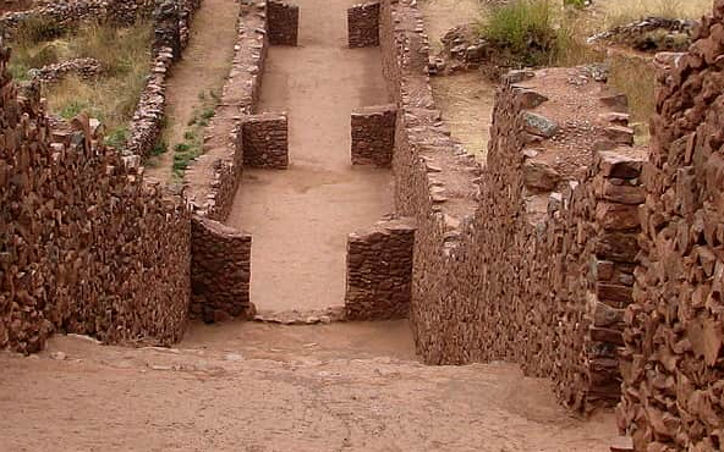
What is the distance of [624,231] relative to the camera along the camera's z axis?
5.93 metres

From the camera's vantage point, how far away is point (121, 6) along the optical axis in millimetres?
21896

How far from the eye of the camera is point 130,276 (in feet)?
33.3

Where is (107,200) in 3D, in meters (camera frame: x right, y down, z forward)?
(-1.99, -0.19, 9.42)

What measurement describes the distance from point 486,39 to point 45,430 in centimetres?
1201

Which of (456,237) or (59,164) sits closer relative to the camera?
(59,164)

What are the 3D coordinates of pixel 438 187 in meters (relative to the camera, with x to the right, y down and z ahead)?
(0.74, -0.38, 12.01)

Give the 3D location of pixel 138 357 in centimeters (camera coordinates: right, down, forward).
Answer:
(-148, 87, 807)

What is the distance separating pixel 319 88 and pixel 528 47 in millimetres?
5675

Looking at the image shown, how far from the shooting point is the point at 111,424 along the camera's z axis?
6.06 meters

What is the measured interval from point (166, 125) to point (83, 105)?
1.39m

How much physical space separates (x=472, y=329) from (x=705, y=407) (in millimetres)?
5332

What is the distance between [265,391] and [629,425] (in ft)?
8.36

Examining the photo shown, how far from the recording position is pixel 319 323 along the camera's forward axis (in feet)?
43.5

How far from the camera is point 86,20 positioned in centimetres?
2183

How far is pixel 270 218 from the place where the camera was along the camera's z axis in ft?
51.8

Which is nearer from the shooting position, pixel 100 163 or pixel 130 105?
pixel 100 163

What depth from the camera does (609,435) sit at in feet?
19.8

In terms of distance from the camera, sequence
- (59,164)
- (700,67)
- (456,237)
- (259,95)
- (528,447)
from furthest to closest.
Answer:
(259,95)
(456,237)
(59,164)
(528,447)
(700,67)

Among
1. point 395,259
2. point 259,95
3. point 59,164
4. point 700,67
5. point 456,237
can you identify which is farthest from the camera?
point 259,95

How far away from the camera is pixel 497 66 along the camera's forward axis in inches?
651

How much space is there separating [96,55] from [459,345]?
11356 millimetres

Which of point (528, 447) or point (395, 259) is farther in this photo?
point (395, 259)
